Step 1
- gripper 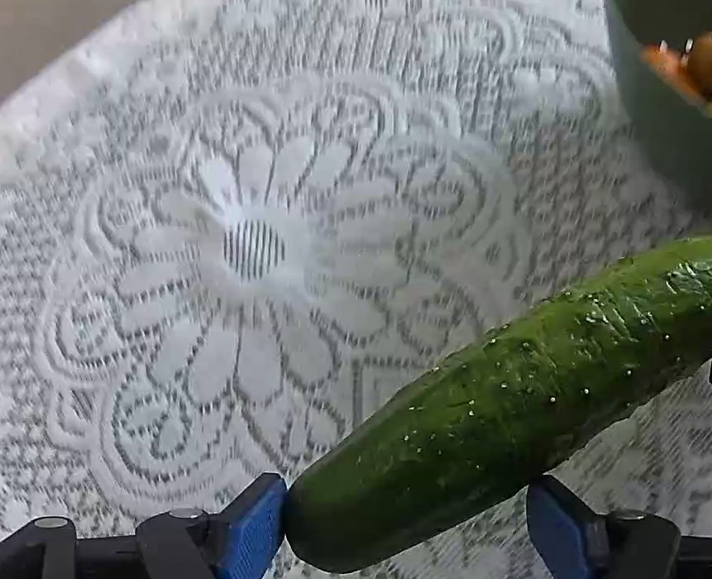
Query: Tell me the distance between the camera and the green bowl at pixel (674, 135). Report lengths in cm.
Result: 22.5 cm.
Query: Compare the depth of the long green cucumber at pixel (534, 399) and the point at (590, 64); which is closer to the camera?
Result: The long green cucumber at pixel (534, 399).
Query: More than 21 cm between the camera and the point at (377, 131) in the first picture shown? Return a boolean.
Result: True
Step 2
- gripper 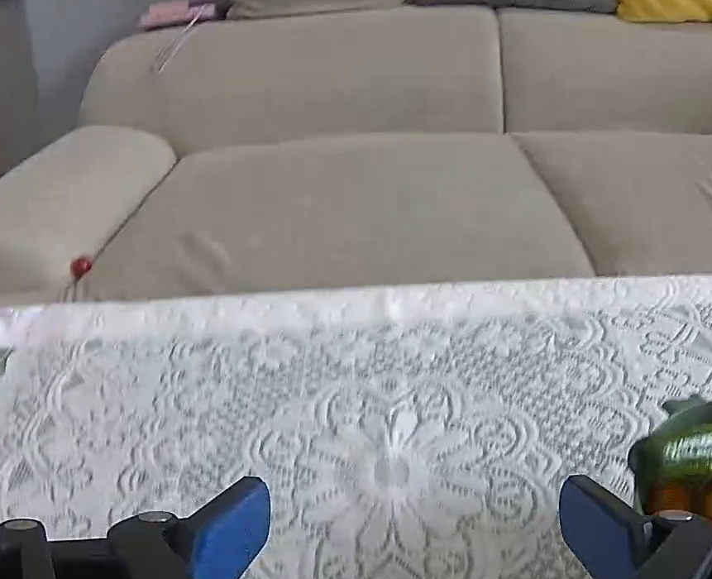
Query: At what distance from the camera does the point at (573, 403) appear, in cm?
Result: 51.3 cm.
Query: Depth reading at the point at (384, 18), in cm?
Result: 130.7 cm.
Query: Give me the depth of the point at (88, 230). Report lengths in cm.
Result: 95.3 cm.
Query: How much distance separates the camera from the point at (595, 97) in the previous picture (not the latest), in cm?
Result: 31.1 cm.
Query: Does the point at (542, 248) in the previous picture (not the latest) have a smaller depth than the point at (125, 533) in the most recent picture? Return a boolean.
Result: False
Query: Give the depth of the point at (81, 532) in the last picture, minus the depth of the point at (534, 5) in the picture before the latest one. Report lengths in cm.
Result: 6.4 cm.
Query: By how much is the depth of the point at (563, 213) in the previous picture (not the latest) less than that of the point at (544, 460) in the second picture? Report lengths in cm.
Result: 17.8 cm.
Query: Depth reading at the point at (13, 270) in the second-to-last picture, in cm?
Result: 32.9 cm.
